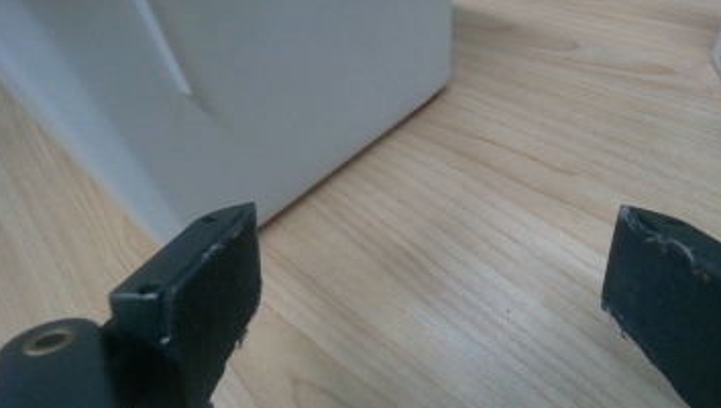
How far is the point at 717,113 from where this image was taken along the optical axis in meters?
0.184

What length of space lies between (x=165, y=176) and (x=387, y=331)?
0.271ft

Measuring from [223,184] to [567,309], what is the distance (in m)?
0.119

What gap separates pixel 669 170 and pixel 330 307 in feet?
0.462

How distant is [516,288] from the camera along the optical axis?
5.58 inches

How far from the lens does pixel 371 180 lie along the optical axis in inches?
7.44

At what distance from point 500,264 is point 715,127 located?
120 mm

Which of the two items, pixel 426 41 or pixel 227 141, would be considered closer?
pixel 227 141

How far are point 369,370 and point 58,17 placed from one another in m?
0.117

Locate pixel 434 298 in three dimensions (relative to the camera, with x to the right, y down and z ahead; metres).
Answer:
(0.025, 0.031, 0.144)

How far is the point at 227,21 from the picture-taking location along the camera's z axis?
0.415 feet

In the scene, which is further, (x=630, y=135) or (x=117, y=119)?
(x=630, y=135)

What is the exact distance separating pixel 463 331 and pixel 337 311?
4.2 centimetres

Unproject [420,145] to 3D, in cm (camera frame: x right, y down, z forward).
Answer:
(2.7, -2.6, 20.0)

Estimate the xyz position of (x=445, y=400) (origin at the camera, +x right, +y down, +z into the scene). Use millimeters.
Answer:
(24, 55, 121)

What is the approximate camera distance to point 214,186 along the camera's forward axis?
0.150m

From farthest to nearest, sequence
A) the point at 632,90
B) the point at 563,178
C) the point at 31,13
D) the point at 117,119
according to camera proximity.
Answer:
the point at 632,90 → the point at 563,178 → the point at 117,119 → the point at 31,13

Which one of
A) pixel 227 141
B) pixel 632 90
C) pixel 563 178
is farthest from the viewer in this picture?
pixel 632 90

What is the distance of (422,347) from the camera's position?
0.133m

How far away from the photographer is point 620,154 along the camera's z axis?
0.176 metres

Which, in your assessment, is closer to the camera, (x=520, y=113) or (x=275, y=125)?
(x=275, y=125)

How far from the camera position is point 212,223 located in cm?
8.7

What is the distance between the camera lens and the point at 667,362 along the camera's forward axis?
7.4 centimetres
